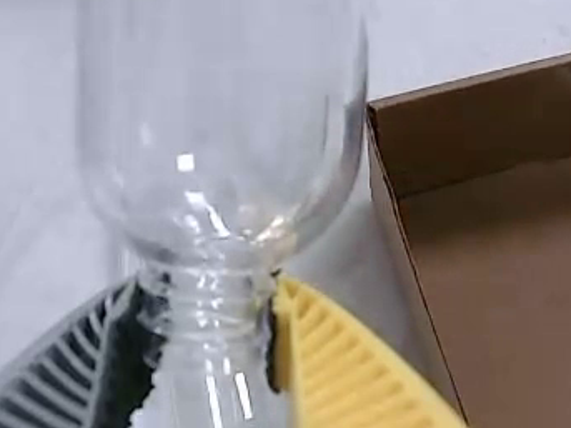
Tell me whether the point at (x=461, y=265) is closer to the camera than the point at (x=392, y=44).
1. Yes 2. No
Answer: 1
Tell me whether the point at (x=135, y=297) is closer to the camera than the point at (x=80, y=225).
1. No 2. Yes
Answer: 2
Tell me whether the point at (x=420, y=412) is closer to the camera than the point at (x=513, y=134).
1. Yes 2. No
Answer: 1
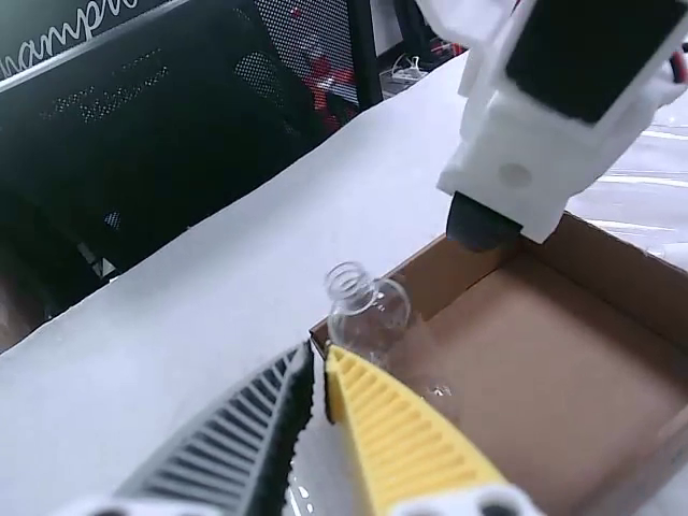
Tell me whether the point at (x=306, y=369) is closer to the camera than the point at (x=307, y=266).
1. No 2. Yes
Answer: 2
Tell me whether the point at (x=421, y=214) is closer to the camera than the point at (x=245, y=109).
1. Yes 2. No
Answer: 1
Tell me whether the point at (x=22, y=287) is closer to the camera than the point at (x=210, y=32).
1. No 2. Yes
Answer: 1
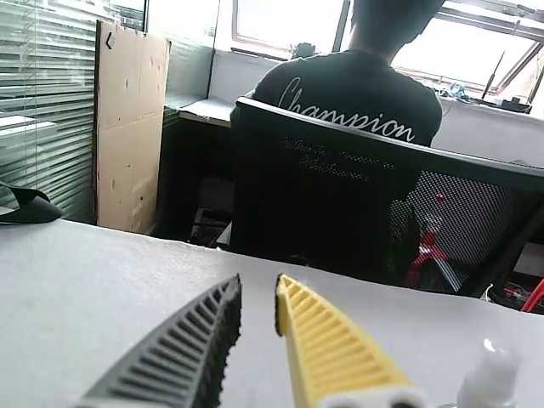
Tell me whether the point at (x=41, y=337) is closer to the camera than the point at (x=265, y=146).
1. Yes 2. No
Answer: 1
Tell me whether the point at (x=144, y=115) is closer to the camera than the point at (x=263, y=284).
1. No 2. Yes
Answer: 1
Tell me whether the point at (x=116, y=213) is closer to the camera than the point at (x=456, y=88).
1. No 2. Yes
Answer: 2
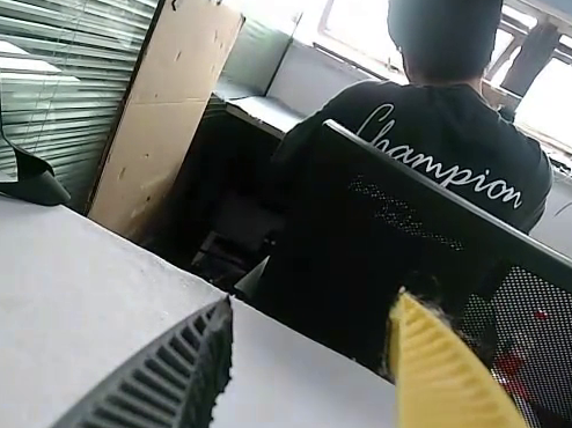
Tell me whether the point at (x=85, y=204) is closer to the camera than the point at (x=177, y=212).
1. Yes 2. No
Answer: 1
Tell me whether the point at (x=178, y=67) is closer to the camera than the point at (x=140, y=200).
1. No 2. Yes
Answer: 2
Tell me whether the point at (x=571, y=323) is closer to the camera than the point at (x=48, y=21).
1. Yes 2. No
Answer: 1
